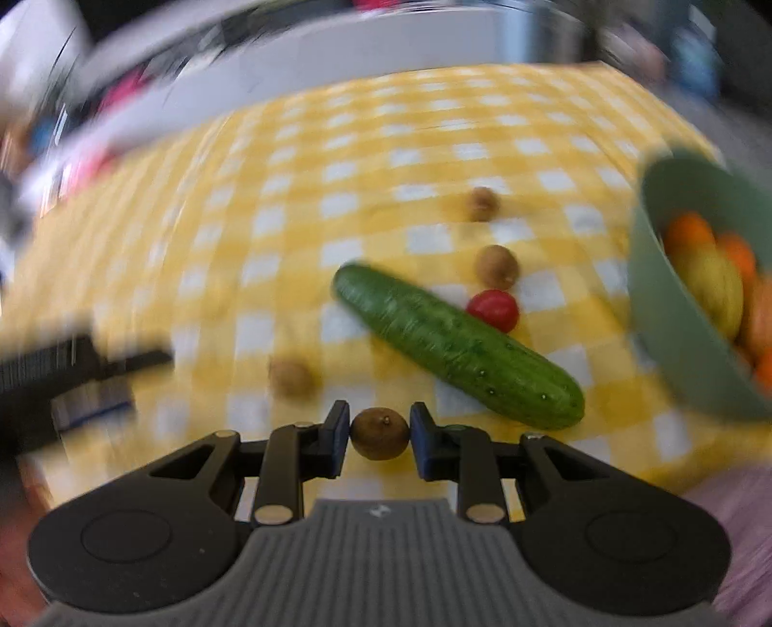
Input: Suppose a sound pulse were emitted from the camera. Which would it hit sooner, the small brown round fruit @ x=380, y=433 or the red tomato @ x=493, y=310?
Output: the small brown round fruit
Input: If you rotated this photo by 180 degrees, would the red tomato @ x=493, y=310 be the higher of the two, compared with the small brown round fruit @ x=380, y=433?
Output: no
